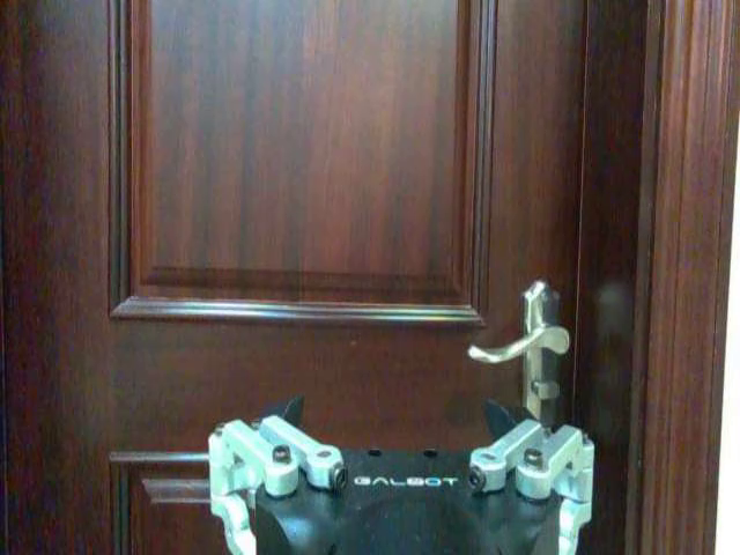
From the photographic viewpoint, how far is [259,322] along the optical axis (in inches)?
17.55

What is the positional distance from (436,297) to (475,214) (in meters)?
0.09

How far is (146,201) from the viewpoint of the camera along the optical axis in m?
0.43

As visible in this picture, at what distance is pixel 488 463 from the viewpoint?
0.412 feet

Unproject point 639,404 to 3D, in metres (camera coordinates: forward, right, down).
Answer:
(0.373, 0.265, 0.090)

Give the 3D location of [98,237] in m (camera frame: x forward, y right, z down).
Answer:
(0.427, -0.311, -0.039)

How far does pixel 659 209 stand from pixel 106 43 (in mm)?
589

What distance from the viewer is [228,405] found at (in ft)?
1.47

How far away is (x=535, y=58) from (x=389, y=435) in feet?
1.25

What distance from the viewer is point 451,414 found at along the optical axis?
0.46m

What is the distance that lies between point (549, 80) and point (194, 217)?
0.44 metres

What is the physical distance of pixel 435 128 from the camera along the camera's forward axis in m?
0.45

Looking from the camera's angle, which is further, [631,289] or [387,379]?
[387,379]

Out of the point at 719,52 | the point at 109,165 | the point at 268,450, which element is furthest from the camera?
the point at 109,165

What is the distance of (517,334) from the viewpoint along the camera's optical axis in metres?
0.46

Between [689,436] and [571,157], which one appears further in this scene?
[571,157]

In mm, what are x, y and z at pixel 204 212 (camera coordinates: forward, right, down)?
(438, -197, -62)

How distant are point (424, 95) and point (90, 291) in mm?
421

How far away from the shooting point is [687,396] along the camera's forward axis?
356 mm

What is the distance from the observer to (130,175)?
1.399ft

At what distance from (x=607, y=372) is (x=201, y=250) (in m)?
0.47

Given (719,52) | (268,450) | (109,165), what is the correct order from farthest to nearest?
(109,165) > (719,52) > (268,450)

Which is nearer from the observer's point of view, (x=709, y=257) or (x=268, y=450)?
(x=268, y=450)
